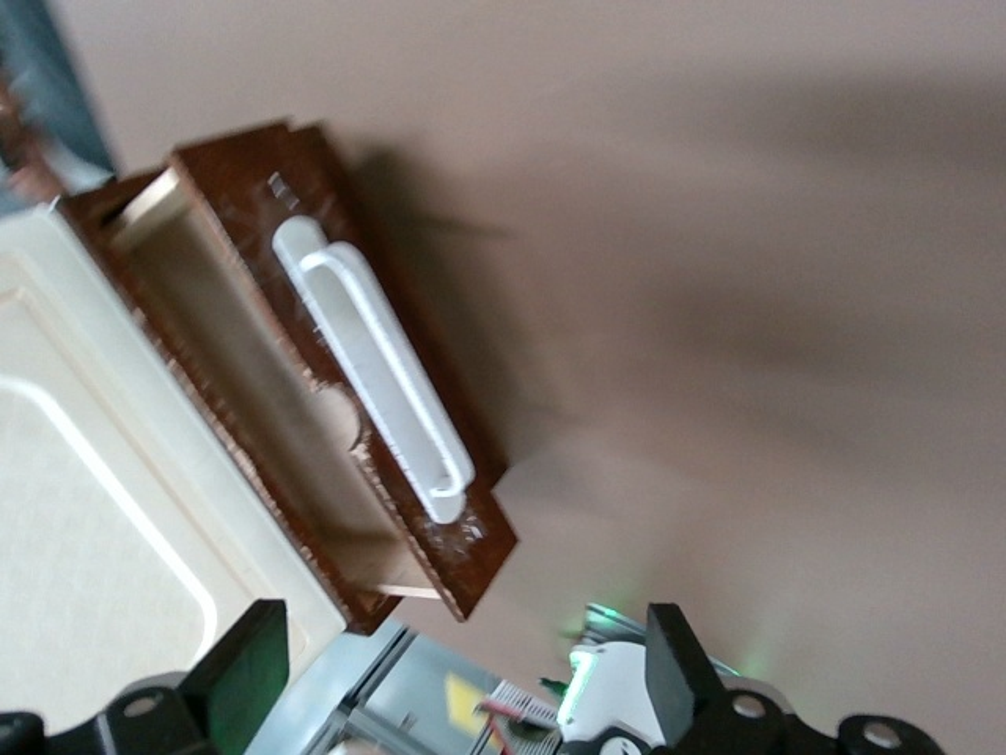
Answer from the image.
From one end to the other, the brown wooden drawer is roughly 348 mm.
